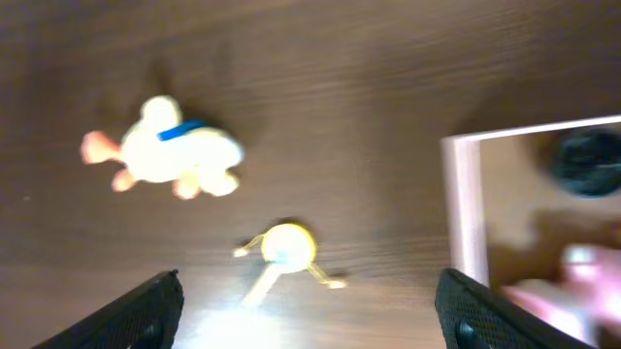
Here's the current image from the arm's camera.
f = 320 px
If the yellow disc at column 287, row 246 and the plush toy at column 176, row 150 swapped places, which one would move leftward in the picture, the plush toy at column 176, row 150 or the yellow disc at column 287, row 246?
the yellow disc
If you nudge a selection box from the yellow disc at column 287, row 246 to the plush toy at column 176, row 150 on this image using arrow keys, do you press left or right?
left
